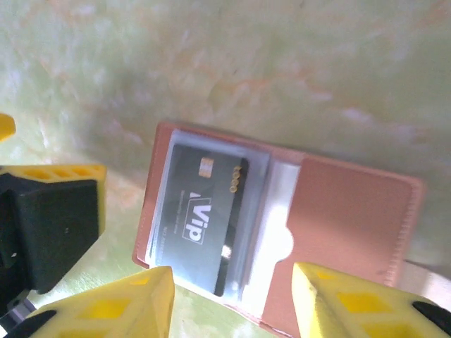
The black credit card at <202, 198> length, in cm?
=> 9 centimeters
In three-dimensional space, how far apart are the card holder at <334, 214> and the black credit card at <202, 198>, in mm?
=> 79 millimeters
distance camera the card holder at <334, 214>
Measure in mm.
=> 148 millimeters
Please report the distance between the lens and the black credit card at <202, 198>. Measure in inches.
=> 7 inches
